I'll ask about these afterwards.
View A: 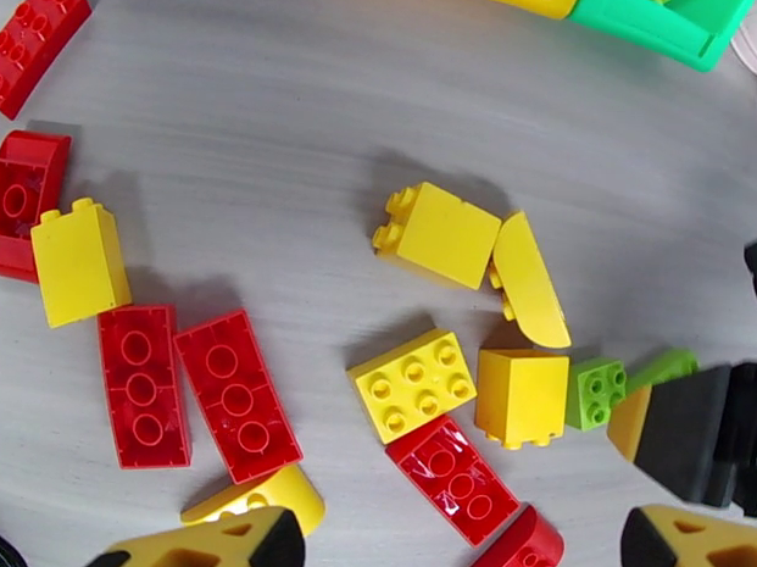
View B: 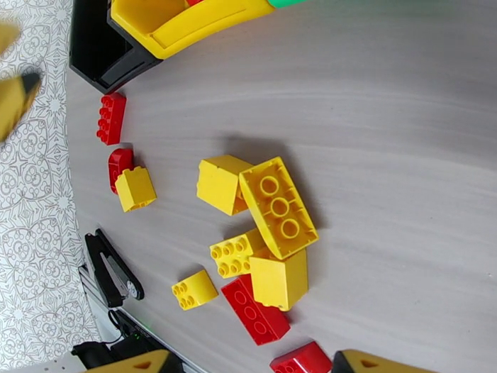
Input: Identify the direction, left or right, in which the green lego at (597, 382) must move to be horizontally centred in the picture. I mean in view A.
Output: Left
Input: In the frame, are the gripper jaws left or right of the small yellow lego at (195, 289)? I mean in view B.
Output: Right
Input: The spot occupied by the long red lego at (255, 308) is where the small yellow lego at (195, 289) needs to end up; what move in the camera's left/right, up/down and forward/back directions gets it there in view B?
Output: Right 6.3 cm, down 0.4 cm, back 5.1 cm
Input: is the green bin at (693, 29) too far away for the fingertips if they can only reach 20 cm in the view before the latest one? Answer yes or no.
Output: Yes
